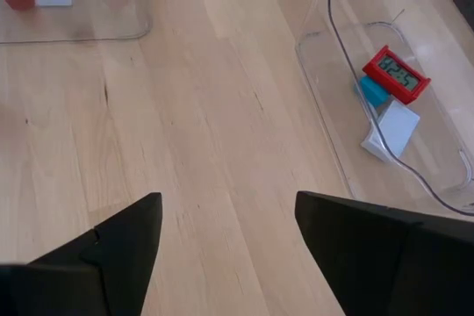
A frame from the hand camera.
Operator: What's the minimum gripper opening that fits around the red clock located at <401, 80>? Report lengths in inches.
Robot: I'd say 1.4 inches.
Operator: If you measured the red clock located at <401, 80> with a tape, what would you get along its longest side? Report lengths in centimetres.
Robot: Best guess, 6.2 centimetres.
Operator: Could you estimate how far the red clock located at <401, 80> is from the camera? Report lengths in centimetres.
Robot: That's 30.9 centimetres.
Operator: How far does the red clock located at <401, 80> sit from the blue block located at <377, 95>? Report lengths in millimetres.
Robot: Estimated: 26 millimetres.
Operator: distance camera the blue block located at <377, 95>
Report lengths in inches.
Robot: Close to 12.7 inches.
